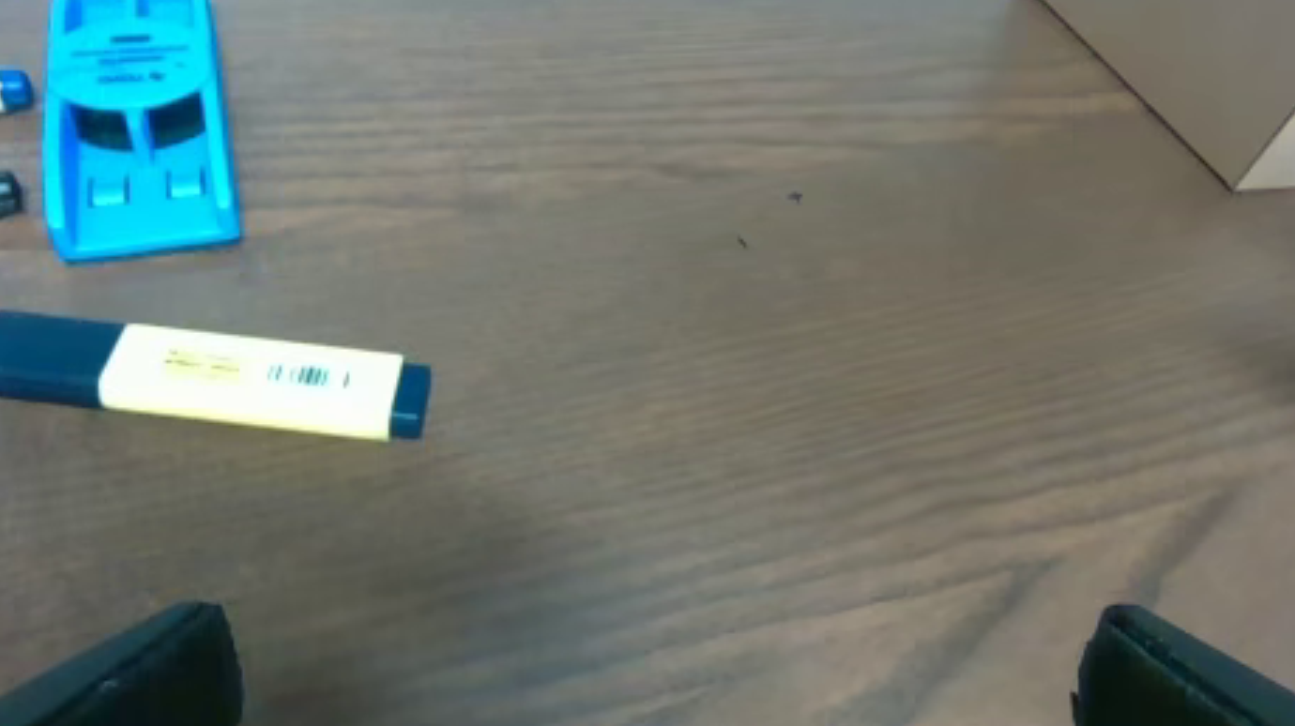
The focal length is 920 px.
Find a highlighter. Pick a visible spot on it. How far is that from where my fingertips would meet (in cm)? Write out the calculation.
Where the fingertips would meet: pixel (643, 654), depth ≈ 9.5 cm
Highlighter: pixel (46, 358), depth ≈ 23.5 cm
Forward = object depth - fingertip depth = 23.5 - 9.5 = 14.0 cm
Right of the fingertips ≈ -15.6 cm
Down from the fingertips ≈ -2.7 cm
Total distance = √(forward² + right² + down²) = √(14.0² + (-15.6)² + (-2.7)²) = 21.1 cm
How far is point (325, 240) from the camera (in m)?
0.30
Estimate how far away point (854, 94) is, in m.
0.41
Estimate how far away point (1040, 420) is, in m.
0.30
